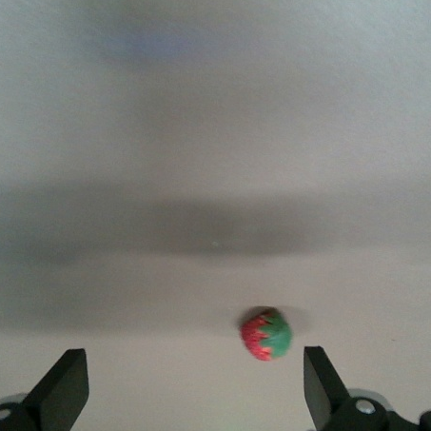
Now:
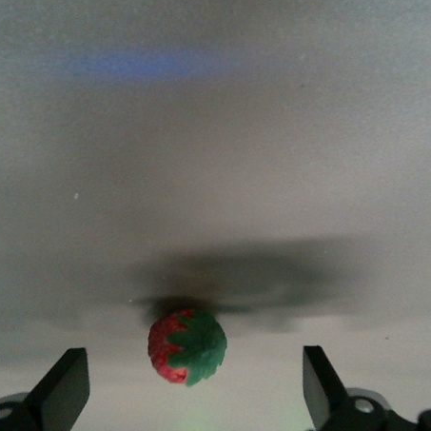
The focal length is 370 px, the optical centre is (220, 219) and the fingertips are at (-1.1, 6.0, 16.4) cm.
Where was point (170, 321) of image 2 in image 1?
[260, 319]
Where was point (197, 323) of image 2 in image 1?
[276, 321]
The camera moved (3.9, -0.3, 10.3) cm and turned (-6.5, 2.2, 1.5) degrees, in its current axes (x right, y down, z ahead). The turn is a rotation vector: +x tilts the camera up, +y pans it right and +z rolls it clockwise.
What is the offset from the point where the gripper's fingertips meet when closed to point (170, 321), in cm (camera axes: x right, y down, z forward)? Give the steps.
In image 1: (260, 319)
Lens distortion: small
Corrected for the turn = (260, 319) rotated by (6.5, -2.2, -1.5) degrees = (247, 274)
Parallax in x = 247 - 170 = 77 px
Pixels from centre = 247 - 220 = 27 px
Depth = (focal length · move right - pixels from centre · move ahead) / parallax = (370 · 3.9 - 27 · 10.3) / 77 = (1443 - 278.1) / 77 = 1164.9 / 77 = 15.1 cm
Right of the camera = (x - centre x) · depth / focal length = (170 - 220) · 15.1 / 370 = -2.0 cm
Down from the camera = (y - centre y) · depth / focal length = (321 - 219) · 15.1 / 370 = 4.2 cm
Offset = (right, down, depth) - fingertips = (-2.0, 4.2, 15.1) - (-1.1, 6.0, 16.4) = (-0.9, -1.8, -1.3) cm
If I closed now, would that point be between the fingertips? no
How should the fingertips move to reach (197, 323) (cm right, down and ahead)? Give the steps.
In image 1: (276, 321)
Lens distortion: small
Corrected for the turn = (276, 321) rotated by (6.5, -2.2, -1.5) degrees = (262, 275)
Parallax in x = 262 - 197 = 65 px
Pixels from centre = 262 - 220 = 42 px
Depth = (focal length · move right - pixels from centre · move ahead) / parallax = (370 · 3.9 - 42 · 10.3) / 65 = (1443 - 432.6) / 65 = 1010.4 / 65 = 15.5 cm
Right of the camera = (x - centre x) · depth / focal length = (197 - 220) · 15.5 / 370 = -1.0 cm
Down from the camera = (y - centre y) · depth / focal length = (323 - 219) · 15.5 / 370 = 4.4 cm
Offset = (right, down, depth) - fingertips = (-1.0, 4.4, 15.5) - (-1.1, 6.0, 16.4) = (0.1, -1.6, -0.9) cm
If I closed now, would that point be between the fingertips? maybe
